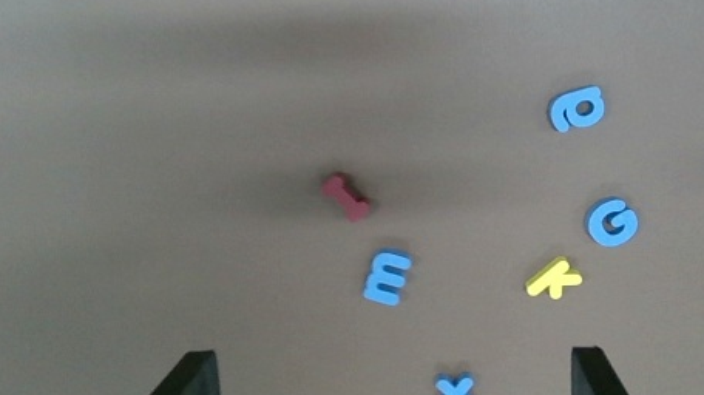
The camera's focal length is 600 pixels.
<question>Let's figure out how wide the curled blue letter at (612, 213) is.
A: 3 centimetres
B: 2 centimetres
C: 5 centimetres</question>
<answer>A: 3 centimetres</answer>
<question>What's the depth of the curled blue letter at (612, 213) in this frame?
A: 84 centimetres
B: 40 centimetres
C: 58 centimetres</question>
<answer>B: 40 centimetres</answer>
